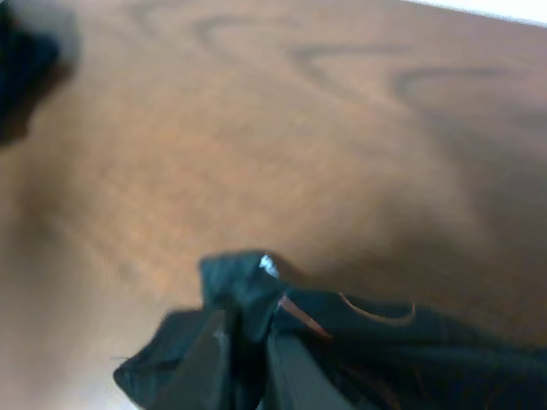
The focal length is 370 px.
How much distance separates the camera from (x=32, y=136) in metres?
0.348

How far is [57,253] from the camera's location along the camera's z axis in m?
0.294

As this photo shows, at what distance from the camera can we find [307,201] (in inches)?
11.48

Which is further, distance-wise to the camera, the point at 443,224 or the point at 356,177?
the point at 356,177

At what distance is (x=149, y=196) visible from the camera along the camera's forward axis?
30.7cm

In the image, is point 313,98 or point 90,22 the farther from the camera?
point 90,22

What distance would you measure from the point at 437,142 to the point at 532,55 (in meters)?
0.121

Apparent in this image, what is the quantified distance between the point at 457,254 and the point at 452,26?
0.216 m

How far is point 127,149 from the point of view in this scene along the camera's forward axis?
329 millimetres

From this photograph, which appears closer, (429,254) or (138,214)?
(429,254)

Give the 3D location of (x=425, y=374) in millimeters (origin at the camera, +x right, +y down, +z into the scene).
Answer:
(93, 104, 235)

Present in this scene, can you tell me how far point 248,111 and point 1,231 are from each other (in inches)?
9.64

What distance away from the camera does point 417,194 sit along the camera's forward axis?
0.285 meters

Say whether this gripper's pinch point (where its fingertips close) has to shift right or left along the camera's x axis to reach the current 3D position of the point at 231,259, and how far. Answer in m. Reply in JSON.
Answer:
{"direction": "left", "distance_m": 0.024}

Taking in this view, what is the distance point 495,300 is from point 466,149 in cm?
11.4

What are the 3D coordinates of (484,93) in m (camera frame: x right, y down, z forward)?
(0.172, -0.091, 0.314)

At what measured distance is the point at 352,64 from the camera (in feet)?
1.119

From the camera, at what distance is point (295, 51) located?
35.4 cm

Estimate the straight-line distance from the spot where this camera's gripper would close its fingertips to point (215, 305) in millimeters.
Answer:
178

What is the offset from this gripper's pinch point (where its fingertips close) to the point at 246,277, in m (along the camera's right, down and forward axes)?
(-0.012, 0.018, 0.175)

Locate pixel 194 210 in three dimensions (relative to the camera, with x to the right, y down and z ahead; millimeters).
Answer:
(-65, 4, 298)

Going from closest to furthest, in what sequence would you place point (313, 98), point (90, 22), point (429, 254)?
point (429, 254) → point (313, 98) → point (90, 22)

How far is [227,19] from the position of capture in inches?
15.05

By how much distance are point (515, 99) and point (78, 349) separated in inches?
15.42

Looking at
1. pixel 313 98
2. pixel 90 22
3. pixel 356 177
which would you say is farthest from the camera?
pixel 90 22

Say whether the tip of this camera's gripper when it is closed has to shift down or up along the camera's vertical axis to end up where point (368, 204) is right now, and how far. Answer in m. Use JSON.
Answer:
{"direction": "up", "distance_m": 0.035}

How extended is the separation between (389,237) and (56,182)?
289 millimetres
